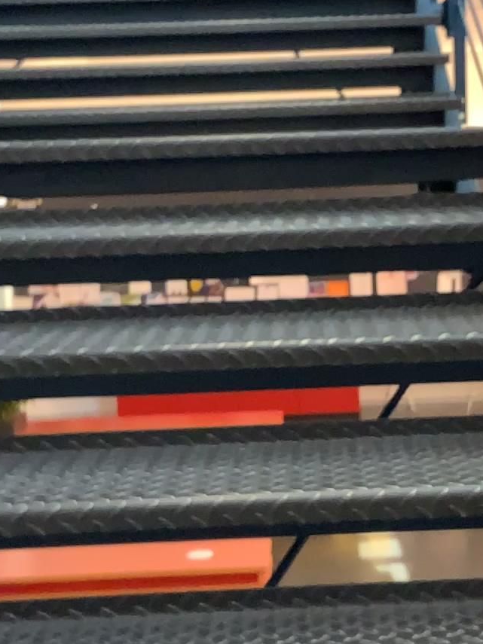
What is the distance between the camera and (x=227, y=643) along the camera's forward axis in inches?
61.3

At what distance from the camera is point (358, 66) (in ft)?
14.0

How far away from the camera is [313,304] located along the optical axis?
2214 mm

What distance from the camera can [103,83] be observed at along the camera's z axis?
428 centimetres

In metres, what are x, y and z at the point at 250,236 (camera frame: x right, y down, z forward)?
(0.02, -0.17, 2.40)

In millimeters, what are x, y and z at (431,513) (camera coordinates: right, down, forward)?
(264, 266, 1672)

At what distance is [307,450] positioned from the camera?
5.79 ft

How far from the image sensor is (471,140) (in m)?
2.65

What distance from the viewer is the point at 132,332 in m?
2.11

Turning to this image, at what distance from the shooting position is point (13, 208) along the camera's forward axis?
247cm

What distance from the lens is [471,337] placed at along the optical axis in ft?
6.72
